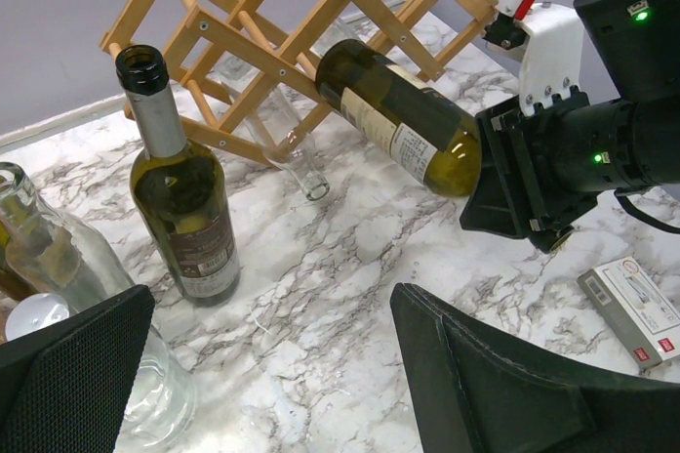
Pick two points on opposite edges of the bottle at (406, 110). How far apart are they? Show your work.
Real size ≈ 6.9 cm
Endpoints: (379, 147), (426, 85)
Size in the image = √((426 - 379)² + (147 - 85)²) = 78 px
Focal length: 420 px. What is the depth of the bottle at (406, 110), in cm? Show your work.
Depth = focal length · real size / size in the image = 420 · 6.9 / 78 = 37.2 cm
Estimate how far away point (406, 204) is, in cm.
55.1
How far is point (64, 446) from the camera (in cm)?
9.0
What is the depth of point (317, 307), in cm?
47.5
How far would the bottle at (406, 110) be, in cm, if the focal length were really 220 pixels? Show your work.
Depth = focal length · real size / size in the image = 220 · 6.9 / 78 = 19.5 cm
